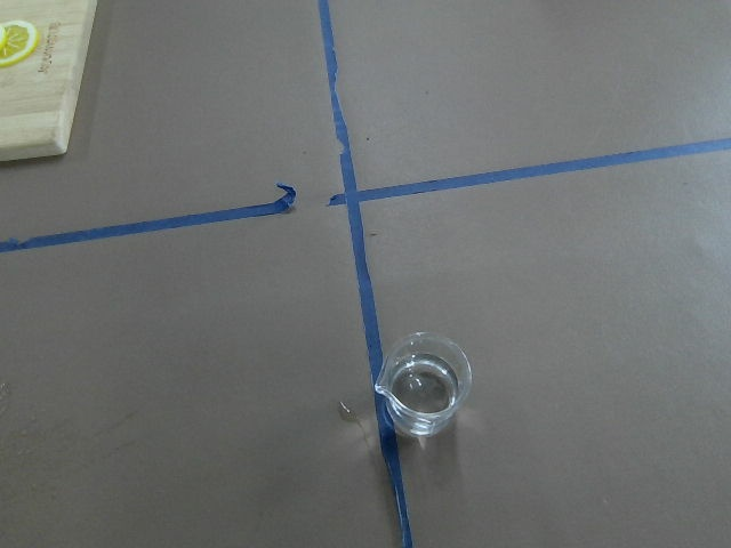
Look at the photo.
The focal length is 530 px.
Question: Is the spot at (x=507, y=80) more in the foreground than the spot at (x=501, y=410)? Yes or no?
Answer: no

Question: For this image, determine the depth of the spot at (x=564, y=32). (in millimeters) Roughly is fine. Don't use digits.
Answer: five hundred one millimetres

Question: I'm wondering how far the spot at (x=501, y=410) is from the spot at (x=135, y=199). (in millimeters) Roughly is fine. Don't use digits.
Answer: three hundred twenty-five millimetres

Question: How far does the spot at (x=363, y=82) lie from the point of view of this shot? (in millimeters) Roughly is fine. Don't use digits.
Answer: four hundred eighty millimetres

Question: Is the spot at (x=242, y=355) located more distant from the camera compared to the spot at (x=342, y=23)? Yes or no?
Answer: no

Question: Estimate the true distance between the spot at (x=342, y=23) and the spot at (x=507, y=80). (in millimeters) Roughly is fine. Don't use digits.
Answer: one hundred seventy-two millimetres

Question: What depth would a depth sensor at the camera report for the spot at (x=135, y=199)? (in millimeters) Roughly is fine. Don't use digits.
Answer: four hundred thirty millimetres

